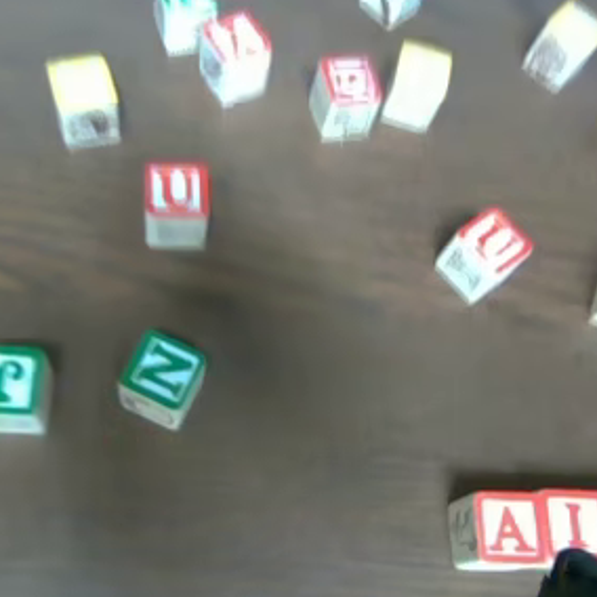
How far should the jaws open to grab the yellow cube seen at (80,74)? 1.2 inches
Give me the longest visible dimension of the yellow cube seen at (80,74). 1.8 inches
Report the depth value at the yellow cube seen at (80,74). 13.9 inches
